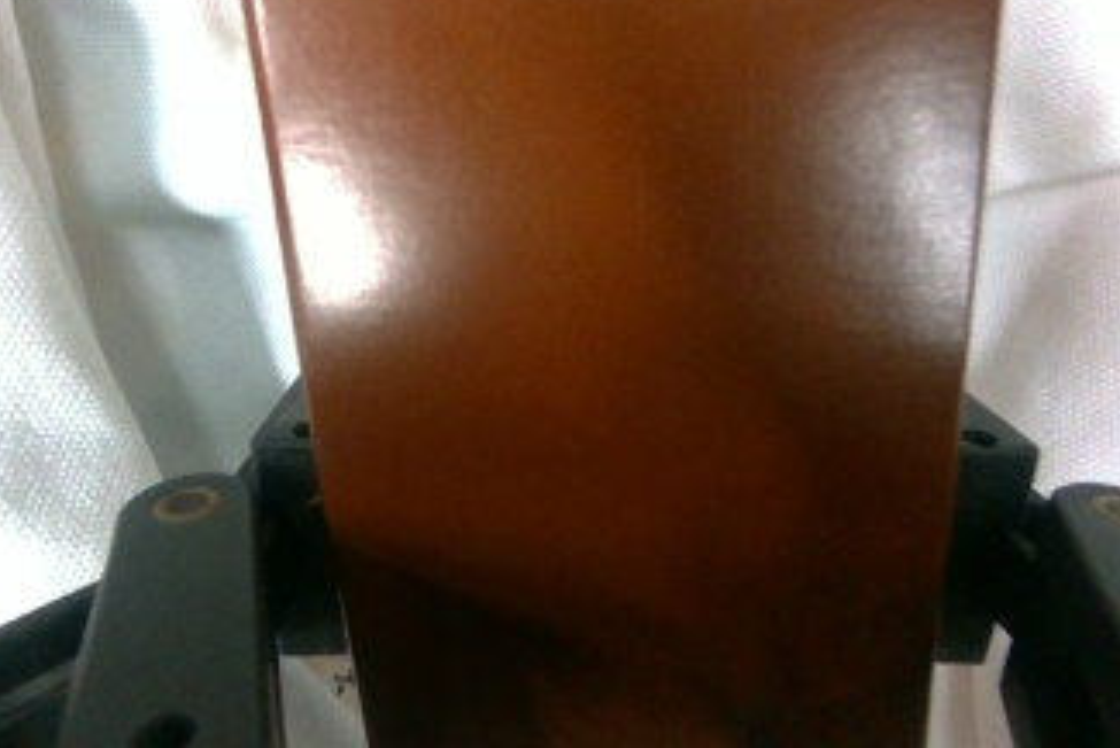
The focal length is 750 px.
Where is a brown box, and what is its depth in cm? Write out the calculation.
Position in the image: (628, 298)
Edge pixels: (298, 334), (966, 334)
Size in the image = 966 − 298 = 668 px
Real size ≈ 5.4 cm
Depth = focal length × real size / size in the image = 750 × 5.4 / 668 = 6.1 cm
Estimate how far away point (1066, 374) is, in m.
0.109
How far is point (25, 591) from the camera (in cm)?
8.9
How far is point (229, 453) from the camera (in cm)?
13.1
